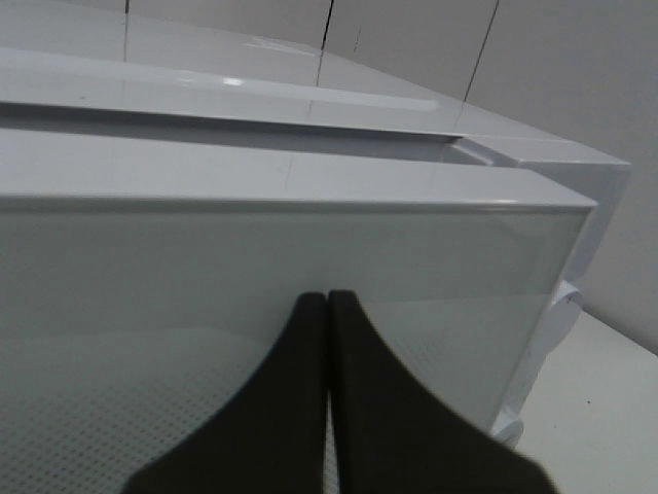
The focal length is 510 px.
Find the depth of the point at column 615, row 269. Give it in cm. 63.9cm
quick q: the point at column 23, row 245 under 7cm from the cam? no
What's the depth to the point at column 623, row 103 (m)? 0.612m
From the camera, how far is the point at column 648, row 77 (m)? 0.591m
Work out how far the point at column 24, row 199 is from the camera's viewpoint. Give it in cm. 8.7cm
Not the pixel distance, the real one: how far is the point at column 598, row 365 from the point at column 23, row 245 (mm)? 604mm
